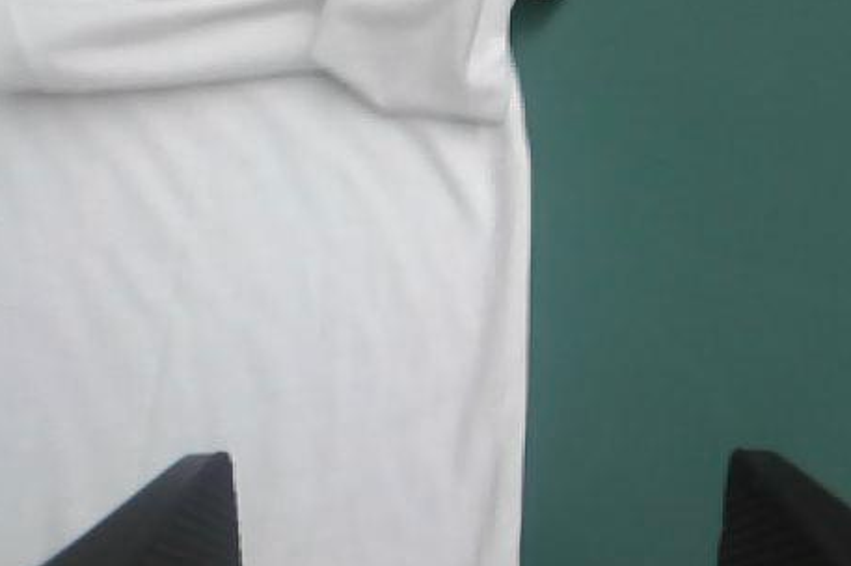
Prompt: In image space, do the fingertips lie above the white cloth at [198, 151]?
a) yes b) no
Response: b

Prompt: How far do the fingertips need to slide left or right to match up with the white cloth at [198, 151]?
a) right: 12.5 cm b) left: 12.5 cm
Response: b

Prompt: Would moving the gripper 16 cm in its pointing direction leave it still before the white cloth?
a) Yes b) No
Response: a

